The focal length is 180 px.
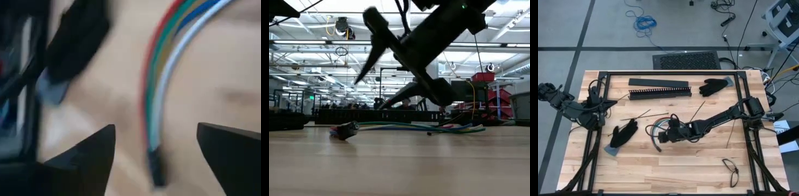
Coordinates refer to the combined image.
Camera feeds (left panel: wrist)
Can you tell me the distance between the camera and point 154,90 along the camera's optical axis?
18.2 centimetres

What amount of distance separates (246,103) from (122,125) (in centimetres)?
14.1

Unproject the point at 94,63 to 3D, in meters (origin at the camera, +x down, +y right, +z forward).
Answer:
(-0.051, -0.052, 0.261)

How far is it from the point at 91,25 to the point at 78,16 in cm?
2.7

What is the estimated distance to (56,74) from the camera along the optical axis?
0.305 metres

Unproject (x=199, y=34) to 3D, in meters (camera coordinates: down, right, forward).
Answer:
(-0.054, 0.059, 0.145)

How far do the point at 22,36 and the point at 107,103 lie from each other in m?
0.360

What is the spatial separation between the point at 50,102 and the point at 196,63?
0.928 ft

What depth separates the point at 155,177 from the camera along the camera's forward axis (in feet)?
0.549

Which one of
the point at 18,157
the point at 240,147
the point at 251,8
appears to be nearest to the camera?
the point at 240,147

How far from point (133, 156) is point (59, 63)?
0.642 feet

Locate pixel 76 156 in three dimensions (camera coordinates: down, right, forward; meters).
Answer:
(0.021, -0.019, 0.064)

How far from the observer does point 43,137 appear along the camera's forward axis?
43.4cm

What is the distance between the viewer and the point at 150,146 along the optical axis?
0.600 ft

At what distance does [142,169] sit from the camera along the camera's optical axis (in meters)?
0.197

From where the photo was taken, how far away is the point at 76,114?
1.008ft

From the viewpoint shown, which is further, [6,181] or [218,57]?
[218,57]

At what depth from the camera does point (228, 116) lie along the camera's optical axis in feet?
0.428

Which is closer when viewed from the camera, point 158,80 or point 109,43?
point 158,80

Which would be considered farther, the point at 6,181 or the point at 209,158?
the point at 209,158

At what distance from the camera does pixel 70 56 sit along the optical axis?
279 mm

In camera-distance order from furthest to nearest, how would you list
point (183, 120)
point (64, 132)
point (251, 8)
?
1. point (64, 132)
2. point (183, 120)
3. point (251, 8)

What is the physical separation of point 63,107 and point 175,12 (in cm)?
26.6
